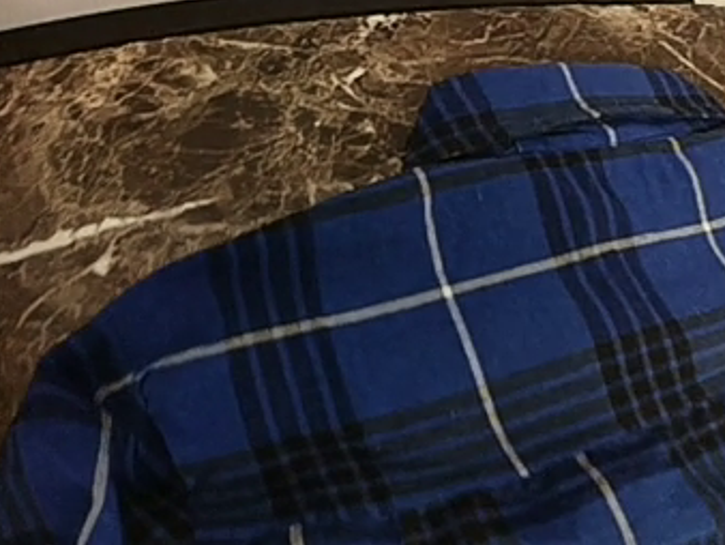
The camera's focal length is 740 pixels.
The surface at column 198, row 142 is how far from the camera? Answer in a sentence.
In camera coordinates, the surface at column 198, row 142 has a depth of 275 mm.

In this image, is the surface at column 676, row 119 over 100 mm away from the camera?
yes

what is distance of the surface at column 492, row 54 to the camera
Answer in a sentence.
In this image, the depth of the surface at column 492, row 54 is roughly 317 mm.

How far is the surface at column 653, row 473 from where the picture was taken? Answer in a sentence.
From the lens, the surface at column 653, row 473 is about 237 mm away.

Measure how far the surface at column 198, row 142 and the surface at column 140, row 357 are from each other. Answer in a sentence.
The distance of the surface at column 198, row 142 from the surface at column 140, row 357 is about 89 mm.

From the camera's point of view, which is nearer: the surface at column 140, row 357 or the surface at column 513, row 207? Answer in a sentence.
Comparing the surface at column 140, row 357 and the surface at column 513, row 207, the smaller distance from the camera belongs to the surface at column 140, row 357.

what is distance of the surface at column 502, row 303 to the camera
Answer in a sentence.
The surface at column 502, row 303 is at a depth of 257 mm.

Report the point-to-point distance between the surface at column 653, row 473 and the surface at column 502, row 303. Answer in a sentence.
distance from the surface at column 653, row 473 to the surface at column 502, row 303 is roughly 81 mm

